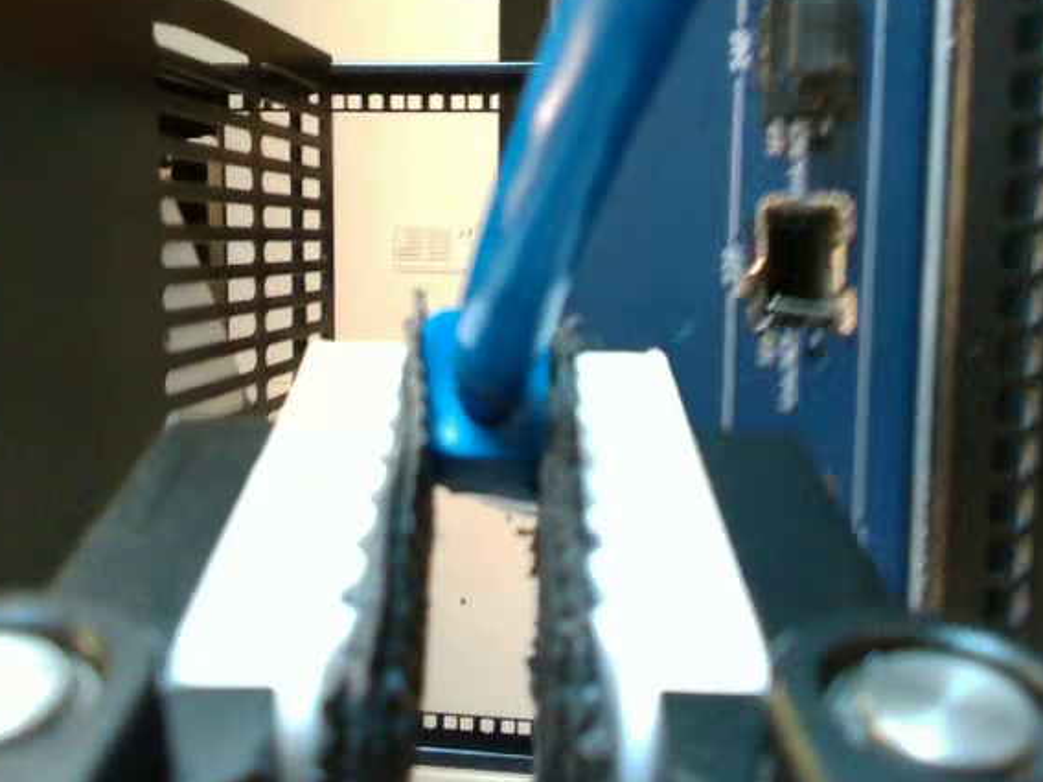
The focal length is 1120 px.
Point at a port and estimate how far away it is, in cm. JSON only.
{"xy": [795, 286], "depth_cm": 13.5}
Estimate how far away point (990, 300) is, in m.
0.121
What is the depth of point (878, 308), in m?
0.134
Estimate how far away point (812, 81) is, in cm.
13.0
